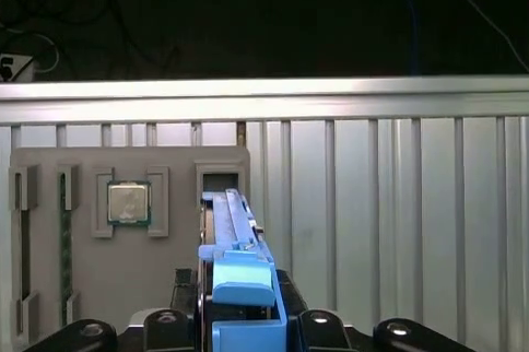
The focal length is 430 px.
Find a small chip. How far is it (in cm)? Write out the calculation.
Location: (128, 196)
Edge pixels: (128, 182), (128, 224)
Size in the image = 224 − 182 = 42 px
Physical size ≈ 3.6 cm
Distance = focal length × physical size ÷ size in the image = 430 × 3.6 ÷ 42 = 36.9 cm
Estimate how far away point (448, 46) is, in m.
1.235
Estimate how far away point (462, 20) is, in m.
1.236
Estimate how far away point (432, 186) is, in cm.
39.2
